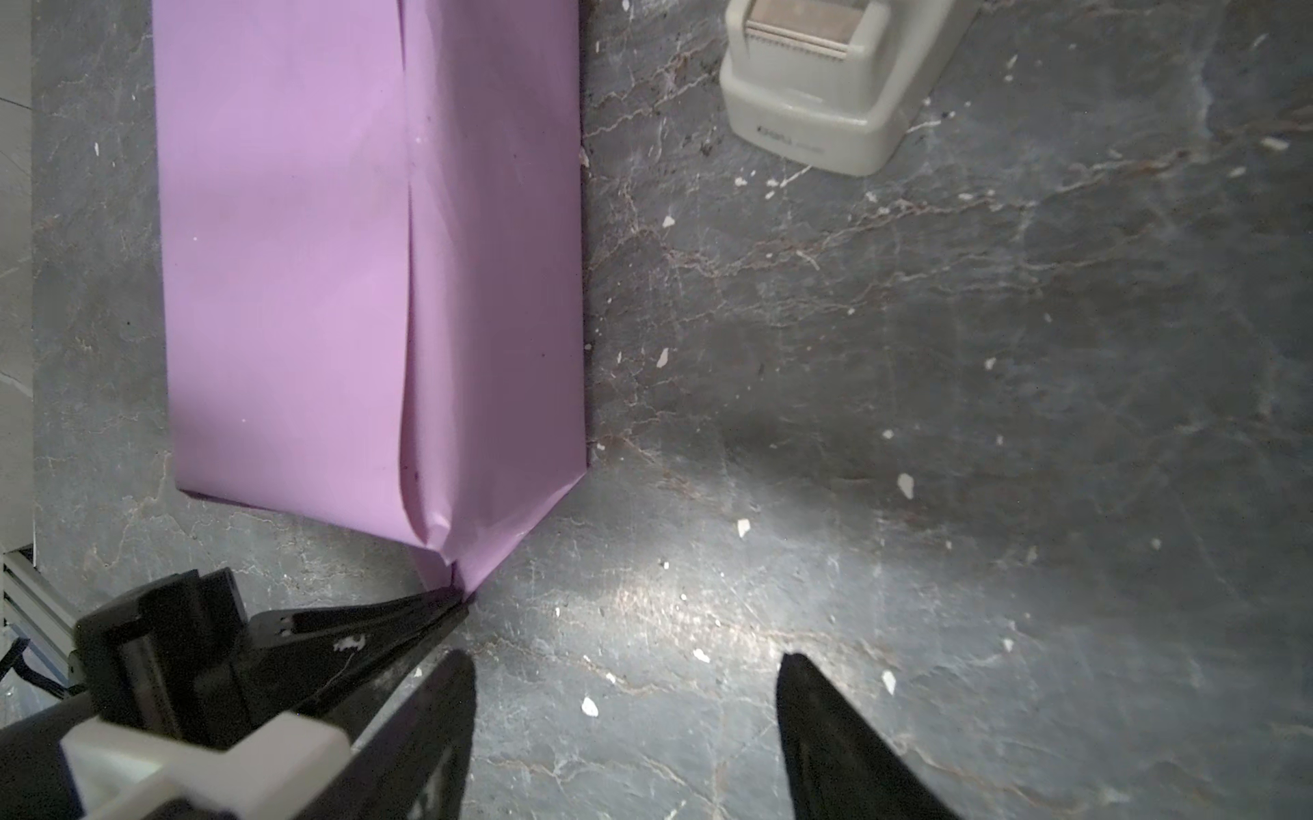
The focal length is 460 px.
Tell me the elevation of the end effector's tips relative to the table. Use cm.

7.3

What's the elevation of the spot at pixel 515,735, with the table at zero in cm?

0.0

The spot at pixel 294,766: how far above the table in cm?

10.4

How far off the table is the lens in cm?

15.6

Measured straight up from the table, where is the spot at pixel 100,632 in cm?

10.5

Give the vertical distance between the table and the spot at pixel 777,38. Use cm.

4.2

